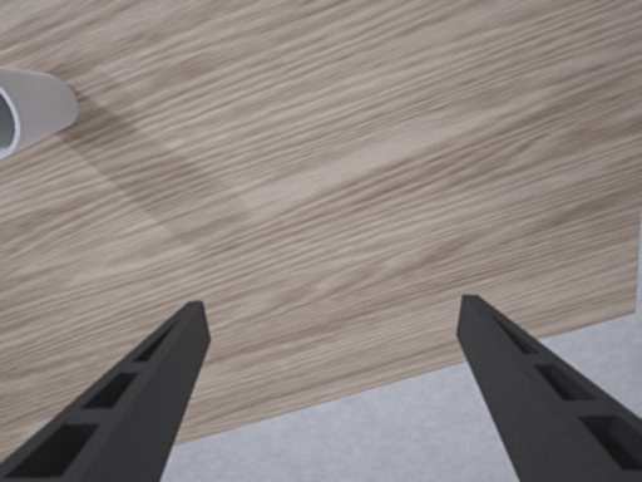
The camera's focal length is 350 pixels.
Input: Which is nearest the camera out of the cup near (x=31, y=108) and the spot at (x=148, y=281)?
Output: cup near (x=31, y=108)
Input: Which is nearest the camera out of the spot at (x=424, y=422) and the spot at (x=182, y=224)?
Output: spot at (x=182, y=224)
Input: Which is nearest the camera out of the spot at (x=284, y=167) and the spot at (x=47, y=308)?
Output: spot at (x=284, y=167)
Input: Which is nearest the camera out of the spot at (x=641, y=320) and the spot at (x=569, y=67)?
Output: spot at (x=569, y=67)
Input: What is the true 3D distance from the cup near (x=31, y=108) to the spot at (x=148, y=281) (cm)? Just the number.
Output: 21.0
Input: how far the spot at (x=569, y=67) from the spot at (x=641, y=320)
(in cm) Just the number.
Output: 192.6
